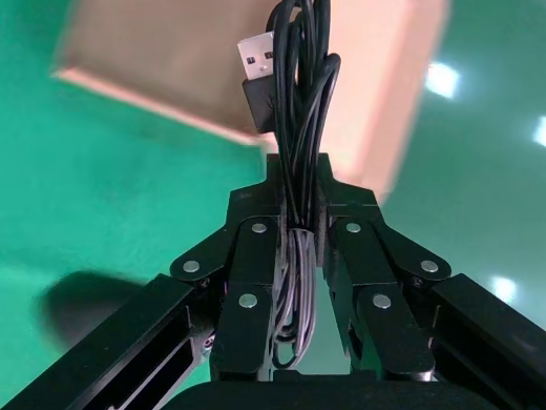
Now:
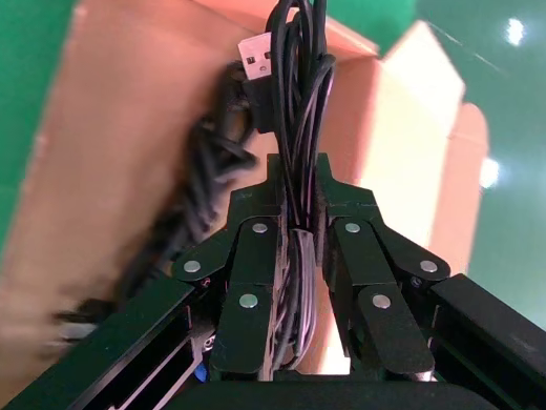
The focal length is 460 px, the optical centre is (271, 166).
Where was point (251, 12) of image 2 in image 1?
out of view
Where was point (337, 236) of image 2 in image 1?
on the gripper
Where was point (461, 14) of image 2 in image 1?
out of view
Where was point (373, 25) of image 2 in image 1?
out of view
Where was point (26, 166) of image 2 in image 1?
out of view
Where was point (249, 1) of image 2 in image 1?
out of view
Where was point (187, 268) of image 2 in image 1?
on the gripper
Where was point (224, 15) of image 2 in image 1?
out of view
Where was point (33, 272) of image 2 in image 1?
[92, 17]
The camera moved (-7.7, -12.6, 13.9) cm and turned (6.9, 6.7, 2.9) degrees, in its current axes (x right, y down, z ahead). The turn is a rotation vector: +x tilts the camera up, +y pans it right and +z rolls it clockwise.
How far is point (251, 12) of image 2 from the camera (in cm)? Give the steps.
Match in image 1: out of view, so can't triangulate
Depth ~ 28.8 cm
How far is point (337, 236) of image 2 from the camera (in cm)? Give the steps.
Match in image 1: it moves with the camera, so can't triangulate
Depth ~ 11.1 cm
